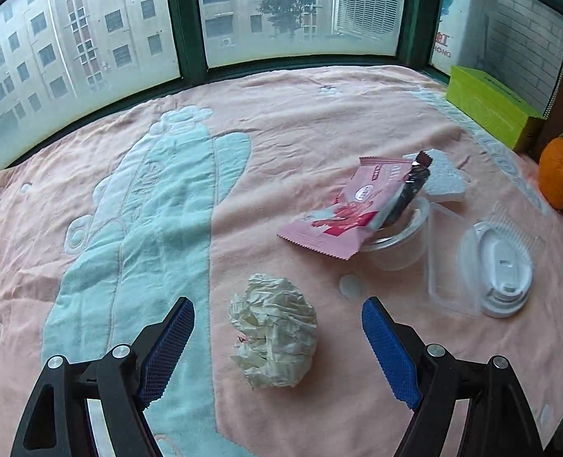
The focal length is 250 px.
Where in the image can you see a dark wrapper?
(415, 190)

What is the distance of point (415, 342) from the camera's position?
0.250 ft

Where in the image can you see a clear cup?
(400, 242)

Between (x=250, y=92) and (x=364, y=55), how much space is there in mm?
414

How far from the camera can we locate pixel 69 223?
224 mm

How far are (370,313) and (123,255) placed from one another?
0.206m

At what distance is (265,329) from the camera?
12.0cm

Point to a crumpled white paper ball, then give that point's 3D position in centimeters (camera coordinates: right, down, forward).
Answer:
(274,331), at (-0.3, 4.9, 11.5)

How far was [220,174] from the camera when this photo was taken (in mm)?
261

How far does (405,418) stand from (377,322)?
0.098 m

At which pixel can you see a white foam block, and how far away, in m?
(444,178), 0.218 m

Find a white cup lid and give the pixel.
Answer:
(495,270)

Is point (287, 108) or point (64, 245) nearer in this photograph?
point (64, 245)

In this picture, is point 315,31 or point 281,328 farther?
point 315,31

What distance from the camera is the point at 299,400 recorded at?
0.434 feet

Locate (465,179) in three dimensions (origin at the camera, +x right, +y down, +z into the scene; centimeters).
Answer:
(23.5, -6.3, 25.8)

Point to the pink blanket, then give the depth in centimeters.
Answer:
[297, 118], 32.8 centimeters

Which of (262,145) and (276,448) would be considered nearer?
(276,448)

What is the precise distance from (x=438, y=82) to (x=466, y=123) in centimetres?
23.8

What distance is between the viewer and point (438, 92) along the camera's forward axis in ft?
1.494

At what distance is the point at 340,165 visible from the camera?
0.265 meters

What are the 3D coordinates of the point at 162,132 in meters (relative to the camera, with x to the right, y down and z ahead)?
(-0.174, -0.142, 0.324)

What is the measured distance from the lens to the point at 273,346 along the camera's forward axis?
0.374ft
